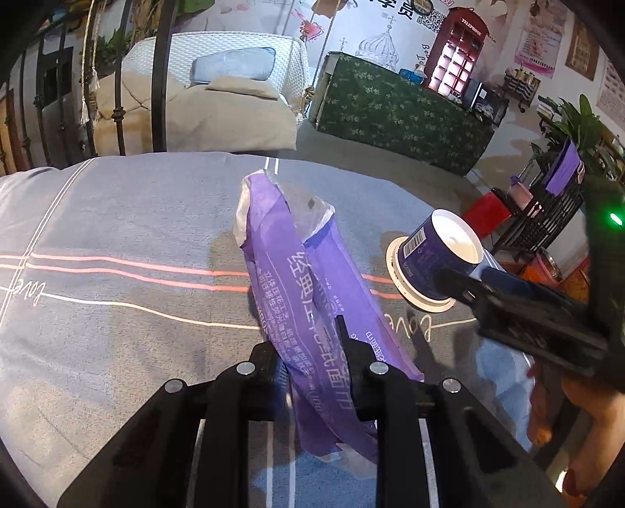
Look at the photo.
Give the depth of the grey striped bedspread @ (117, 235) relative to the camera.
170 mm.
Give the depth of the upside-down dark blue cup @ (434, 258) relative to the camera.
184 mm.
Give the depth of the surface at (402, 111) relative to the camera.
1665 mm.
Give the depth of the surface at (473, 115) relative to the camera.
1738 mm.
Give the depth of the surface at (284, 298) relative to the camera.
82 mm.
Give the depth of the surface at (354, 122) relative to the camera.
1724 mm.
